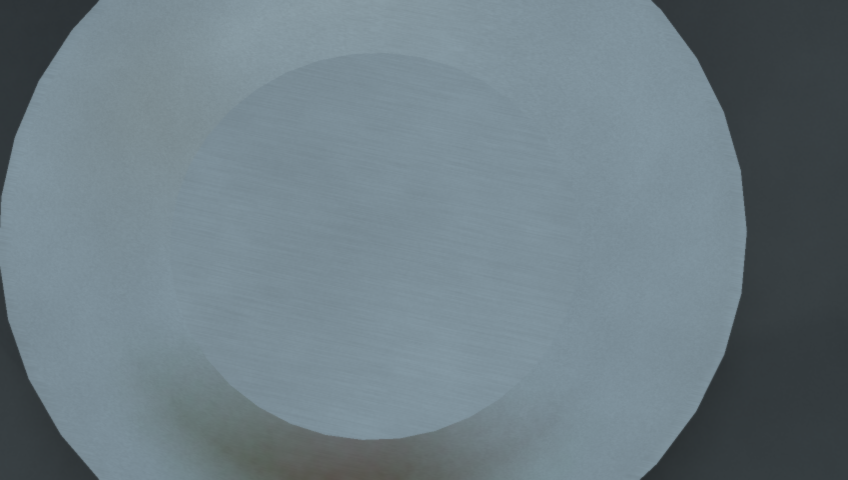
Measure the straight-line distance from the plate seen at 372,239 to point 738,356.
1) 10.6 centimetres
2) 15.6 centimetres
Answer: 1
Less than 22 centimetres between the lens and the plate seen at 372,239?
1) Yes
2) No
Answer: 2
What's the camera's distance to point 268,365?
1) 51.0 centimetres
2) 11.5 centimetres
3) 18.9 centimetres
4) 31.1 centimetres
Answer: 1
Estimate the camera's range to point 321,197.
1) 32.2 centimetres
2) 52.6 centimetres
Answer: 2
Where along the depth axis is point 786,150, counting from the camera?
1) 27.0 centimetres
2) 106.0 centimetres
3) 53.5 centimetres
4) 13.6 centimetres
Answer: 3
